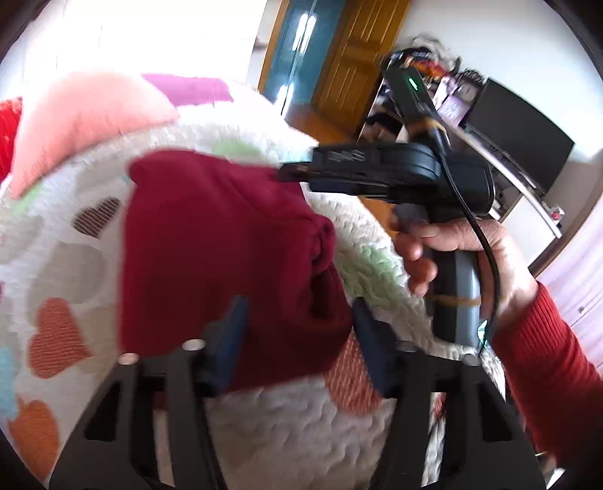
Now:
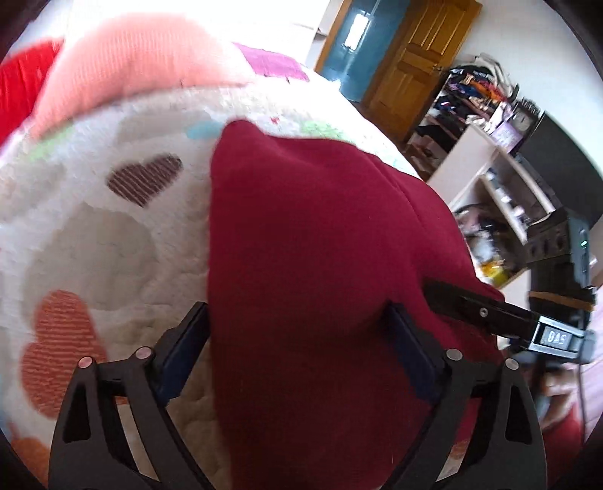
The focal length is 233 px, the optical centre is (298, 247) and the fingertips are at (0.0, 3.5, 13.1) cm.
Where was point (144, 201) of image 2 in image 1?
[97, 234]
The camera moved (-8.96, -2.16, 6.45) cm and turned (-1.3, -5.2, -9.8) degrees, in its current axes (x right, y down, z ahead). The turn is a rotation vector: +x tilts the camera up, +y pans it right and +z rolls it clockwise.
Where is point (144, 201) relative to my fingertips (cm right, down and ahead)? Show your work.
In image 1: (97, 234)
Lens distortion: too large to triangulate
Estimated depth ≈ 15.6 cm
Right of the camera ≈ -12.4 cm
Down from the camera ≈ -3.7 cm
Offset = (right, down, depth) - fingertips = (-12.4, -3.7, 15.6) - (0.0, 3.5, 13.1) = (-12.4, -7.2, 2.5) cm
Between the fingers? no
